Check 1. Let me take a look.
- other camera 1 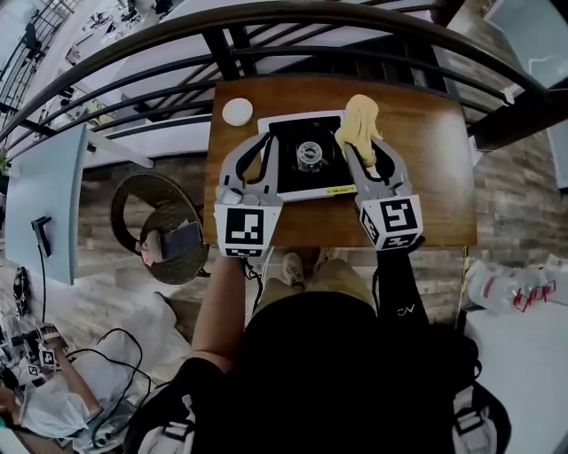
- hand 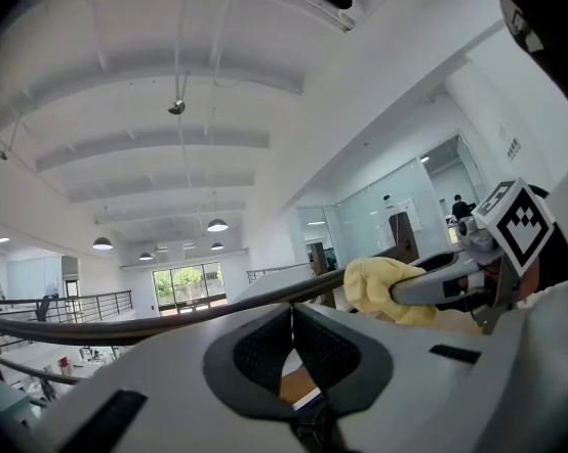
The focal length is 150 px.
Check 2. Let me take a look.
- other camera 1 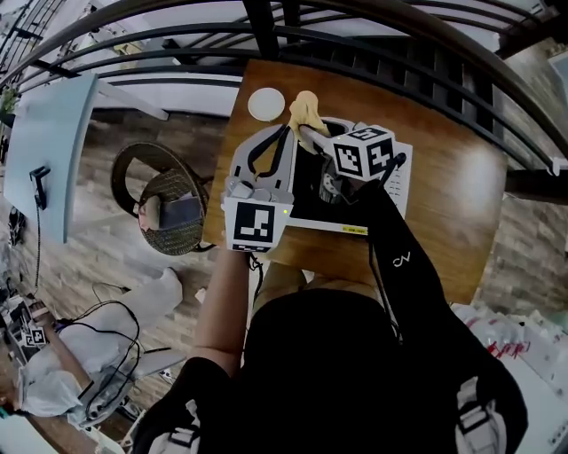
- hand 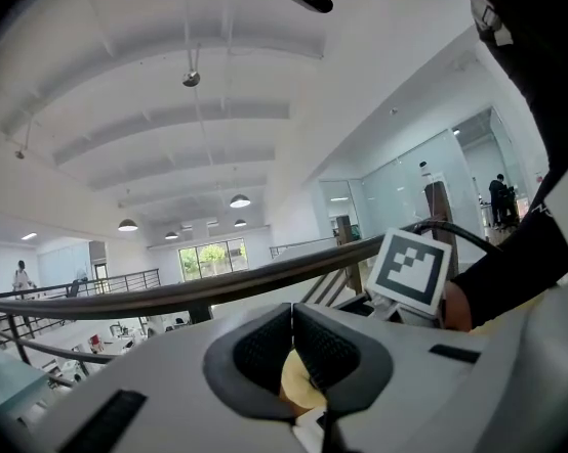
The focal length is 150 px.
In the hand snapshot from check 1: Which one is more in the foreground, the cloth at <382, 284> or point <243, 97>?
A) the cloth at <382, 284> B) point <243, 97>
A
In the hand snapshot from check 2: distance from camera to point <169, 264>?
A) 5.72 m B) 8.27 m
A
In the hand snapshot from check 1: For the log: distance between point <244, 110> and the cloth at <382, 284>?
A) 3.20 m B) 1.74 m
A
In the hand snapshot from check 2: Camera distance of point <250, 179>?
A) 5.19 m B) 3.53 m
A
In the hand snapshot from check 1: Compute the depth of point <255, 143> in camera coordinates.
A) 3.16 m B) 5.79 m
A
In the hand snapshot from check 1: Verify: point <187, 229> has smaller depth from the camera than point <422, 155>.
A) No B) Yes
A
